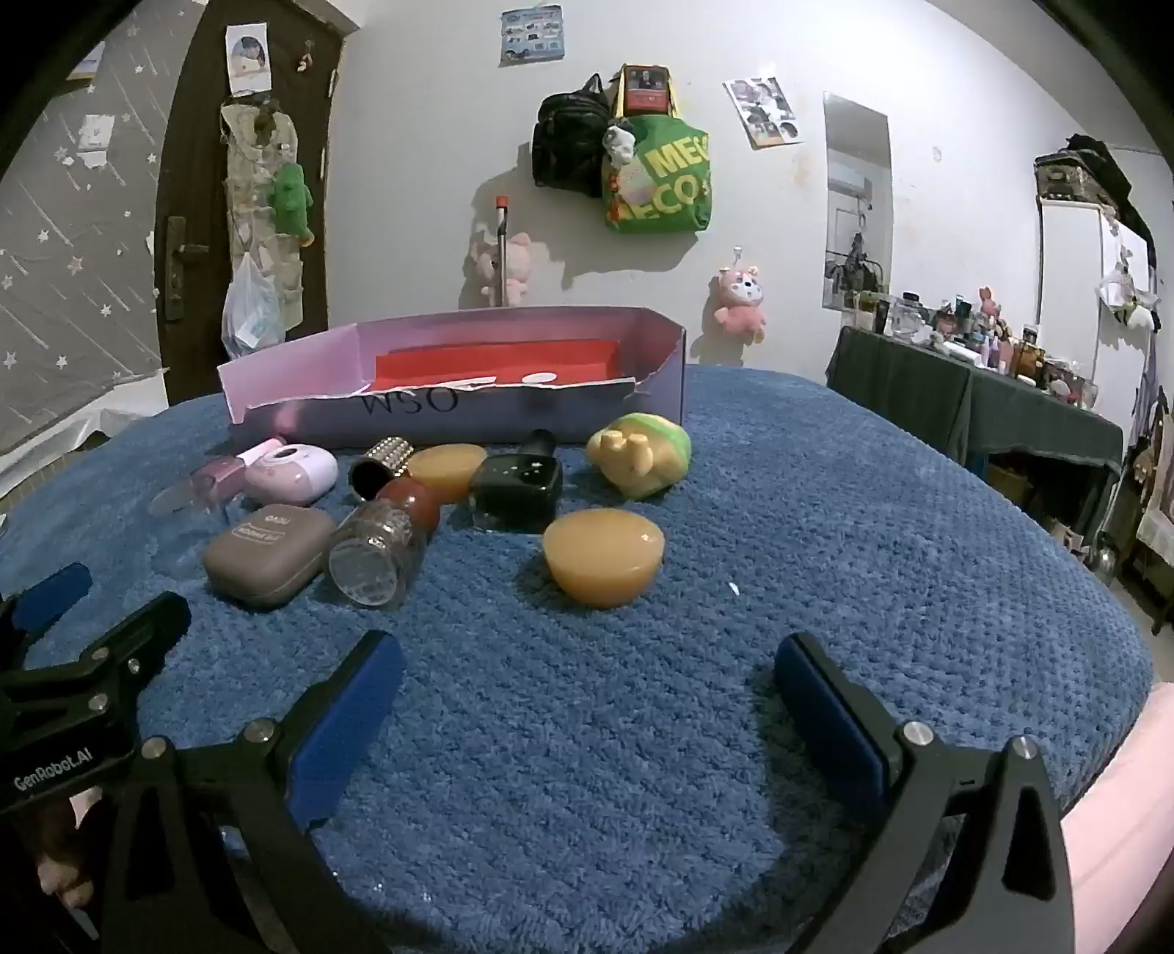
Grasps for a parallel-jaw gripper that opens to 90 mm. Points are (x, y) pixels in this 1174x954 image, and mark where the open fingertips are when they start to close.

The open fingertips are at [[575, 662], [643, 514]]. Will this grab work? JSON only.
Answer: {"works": true}

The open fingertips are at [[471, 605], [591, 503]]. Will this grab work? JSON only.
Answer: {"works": false, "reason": "slips"}

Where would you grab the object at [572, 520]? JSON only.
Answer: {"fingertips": [[511, 567], [692, 572]]}

